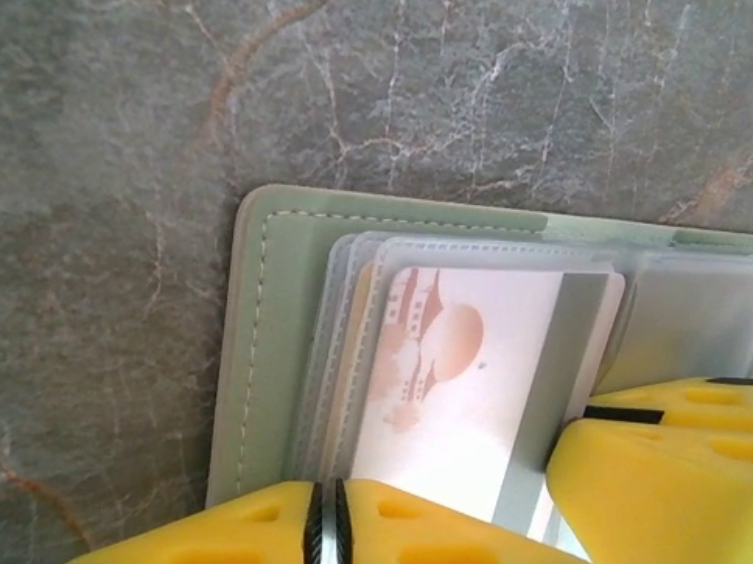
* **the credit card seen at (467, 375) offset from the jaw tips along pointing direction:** 1.7 cm
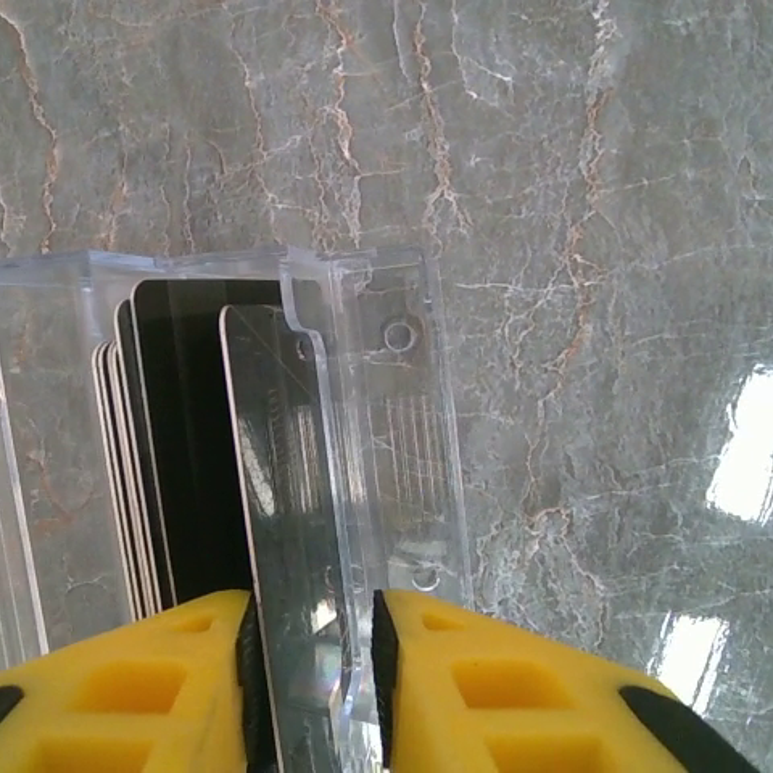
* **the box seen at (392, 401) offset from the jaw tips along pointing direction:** 7.2 cm
